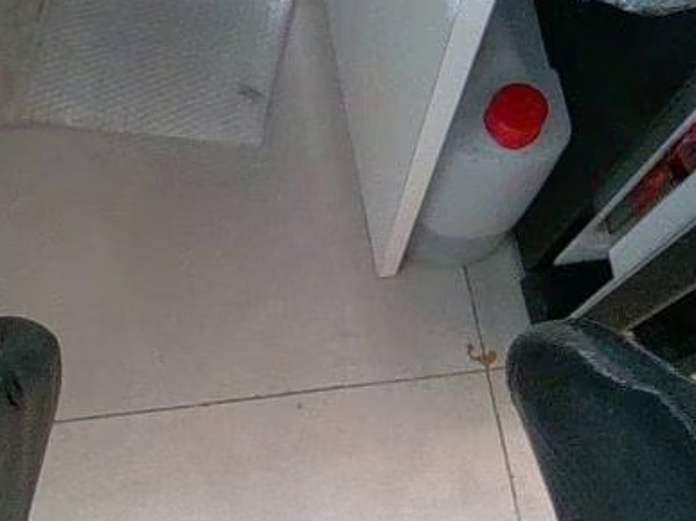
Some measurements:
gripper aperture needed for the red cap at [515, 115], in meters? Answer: 0.04
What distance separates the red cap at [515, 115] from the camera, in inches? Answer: 20
